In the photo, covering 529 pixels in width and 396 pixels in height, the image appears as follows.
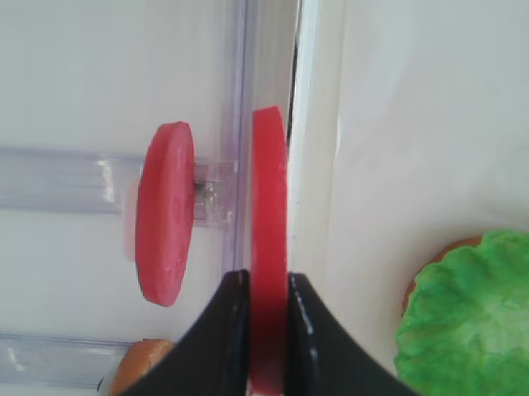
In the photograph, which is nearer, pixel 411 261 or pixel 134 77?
pixel 134 77

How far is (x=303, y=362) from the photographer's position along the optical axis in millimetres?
80

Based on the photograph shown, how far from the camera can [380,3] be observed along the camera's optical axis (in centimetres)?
21.7

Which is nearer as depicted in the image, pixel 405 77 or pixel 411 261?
pixel 405 77

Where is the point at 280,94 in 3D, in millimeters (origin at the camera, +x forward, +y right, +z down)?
(232, 8, -53)

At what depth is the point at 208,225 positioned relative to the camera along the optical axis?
0.831ft

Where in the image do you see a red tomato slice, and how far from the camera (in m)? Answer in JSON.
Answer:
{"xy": [269, 216], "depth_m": 0.100}

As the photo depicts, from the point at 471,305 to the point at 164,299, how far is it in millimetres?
161

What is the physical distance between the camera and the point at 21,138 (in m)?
0.24

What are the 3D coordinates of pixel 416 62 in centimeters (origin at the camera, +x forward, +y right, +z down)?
(22.5, 7.5, -6.7)

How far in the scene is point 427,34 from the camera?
0.723 feet

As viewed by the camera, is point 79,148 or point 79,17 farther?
point 79,148

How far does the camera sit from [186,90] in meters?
0.23

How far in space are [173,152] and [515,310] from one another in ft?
0.64

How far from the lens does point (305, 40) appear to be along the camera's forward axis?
0.22 metres

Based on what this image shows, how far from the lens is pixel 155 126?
0.24 m

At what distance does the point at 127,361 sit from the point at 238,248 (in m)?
0.08

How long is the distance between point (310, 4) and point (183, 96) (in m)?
0.08
